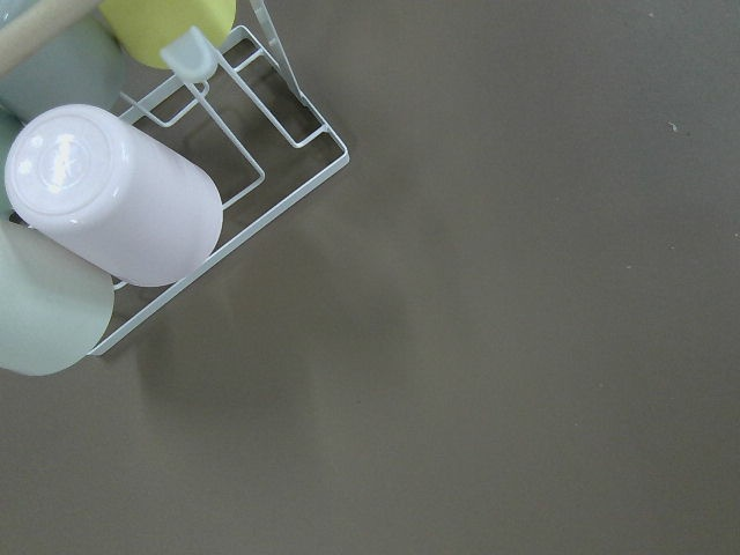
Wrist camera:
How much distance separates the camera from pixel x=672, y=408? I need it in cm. It's 34.1 cm away.
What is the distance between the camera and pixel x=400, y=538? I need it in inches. Depth: 13.4 in.
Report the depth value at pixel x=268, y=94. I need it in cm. About 39.6 cm from the camera.
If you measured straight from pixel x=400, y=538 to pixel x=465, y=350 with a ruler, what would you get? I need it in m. Looks like 0.125 m.
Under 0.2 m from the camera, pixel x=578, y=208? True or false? False
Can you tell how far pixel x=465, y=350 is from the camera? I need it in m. I'd estimate 0.357 m.
